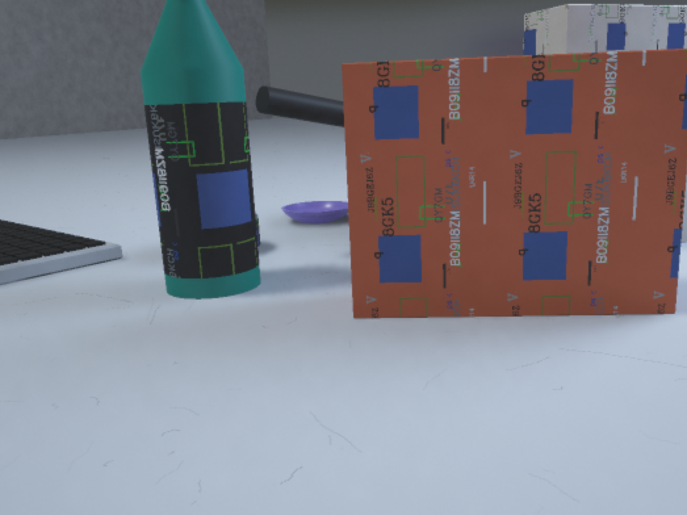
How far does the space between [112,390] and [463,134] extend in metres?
0.232

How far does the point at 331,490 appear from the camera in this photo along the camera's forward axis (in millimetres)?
230

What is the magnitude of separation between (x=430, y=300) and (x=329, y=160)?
44.49 inches

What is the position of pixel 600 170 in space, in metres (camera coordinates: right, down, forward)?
(0.147, -0.050, 0.373)

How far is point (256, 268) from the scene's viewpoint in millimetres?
493

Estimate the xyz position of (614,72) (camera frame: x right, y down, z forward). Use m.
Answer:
(0.149, -0.102, 0.360)

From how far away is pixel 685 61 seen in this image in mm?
355

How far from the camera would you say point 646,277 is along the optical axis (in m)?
0.385

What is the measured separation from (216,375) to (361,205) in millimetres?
131

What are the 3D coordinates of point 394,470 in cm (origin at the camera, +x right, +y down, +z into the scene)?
(1.9, 7.8, 24.0)

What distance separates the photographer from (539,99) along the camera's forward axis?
1.207ft

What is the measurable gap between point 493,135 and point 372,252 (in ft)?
0.322

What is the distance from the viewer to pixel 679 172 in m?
0.369

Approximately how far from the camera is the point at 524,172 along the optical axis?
0.378 metres

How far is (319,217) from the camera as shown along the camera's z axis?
0.718m

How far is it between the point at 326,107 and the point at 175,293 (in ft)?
0.663

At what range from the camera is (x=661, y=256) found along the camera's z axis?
38.1cm
